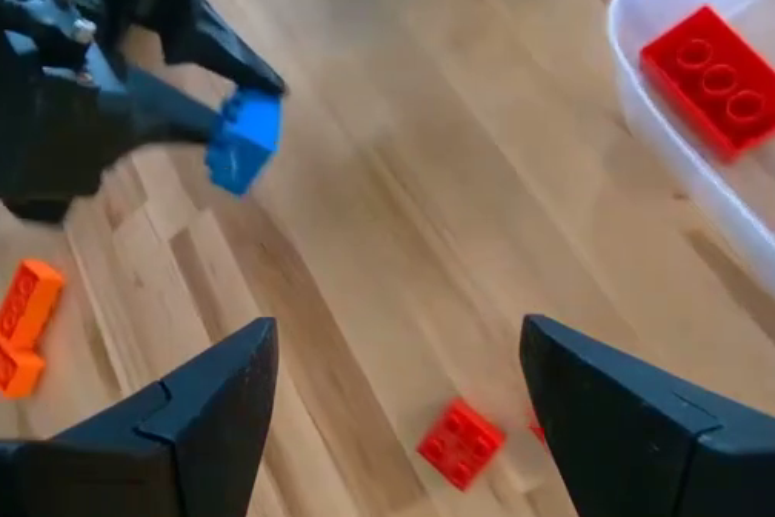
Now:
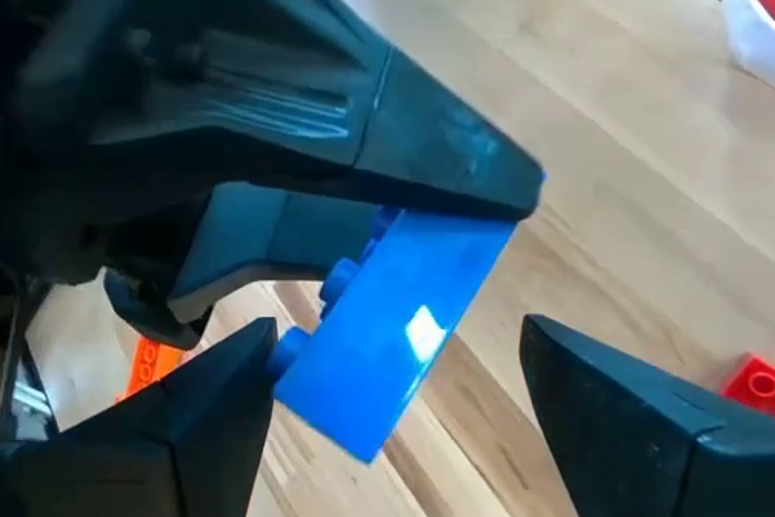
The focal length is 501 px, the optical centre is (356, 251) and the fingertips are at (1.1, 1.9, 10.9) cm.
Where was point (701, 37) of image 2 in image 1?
[598, 90]
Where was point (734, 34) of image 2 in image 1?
[620, 95]
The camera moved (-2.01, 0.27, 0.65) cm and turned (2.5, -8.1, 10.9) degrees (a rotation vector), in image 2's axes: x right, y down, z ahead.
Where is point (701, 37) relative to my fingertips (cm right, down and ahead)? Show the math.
In image 1: (598, 90)
Lens distortion: too large to triangulate
Estimated depth ≈ 23.4 cm
Right of the camera ≈ 16.3 cm
Down from the camera ≈ -10.2 cm
From the fingertips = (right, down, depth) − fingertips = (16.3, -10.2, 23.4) − (1.1, 1.9, 10.9) = (15.2, -12.1, 12.5) cm
Between the fingers? no
